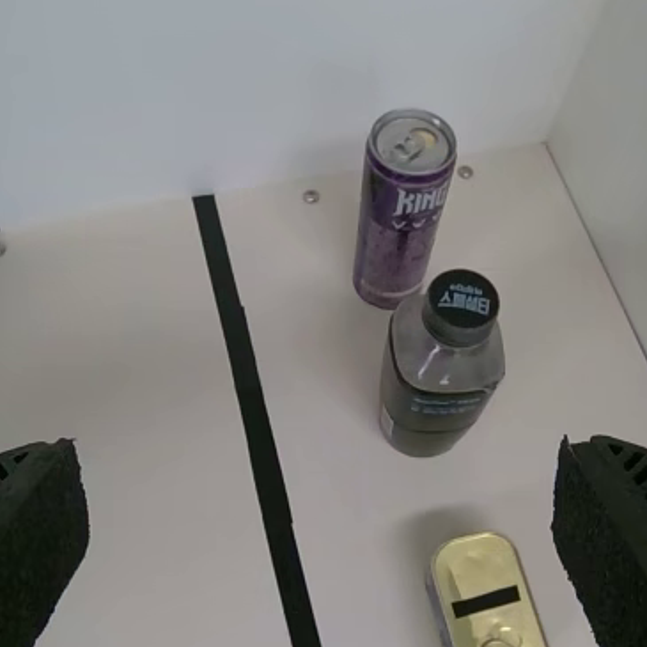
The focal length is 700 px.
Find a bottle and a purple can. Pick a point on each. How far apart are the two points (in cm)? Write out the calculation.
Bottle: at (442, 371), depth ≈ 39.1 cm
Purple can: at (410, 149), depth ≈ 42.4 cm
Offset across the image ≈ 13.8 cm
Depth offset = 42.4 − 39.1 = 3.3 cm
Straight-line distance = √(offset across the image² + depth offset²) = √(13.8² + 3.3²) = 14.2 cm
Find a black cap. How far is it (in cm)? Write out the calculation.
Location: (461, 300)
Edges: (449, 344), (471, 271)
Size in pixels = √((471 − 449)² + (344 − 271)²) = 76 px
True size ≈ 4.1 cm
Distance = focal length × true size ÷ size in pixels = 700 × 4.1 ÷ 76 = 37.8 cm
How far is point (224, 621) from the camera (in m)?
0.45
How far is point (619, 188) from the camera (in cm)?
54.5
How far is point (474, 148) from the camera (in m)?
0.62
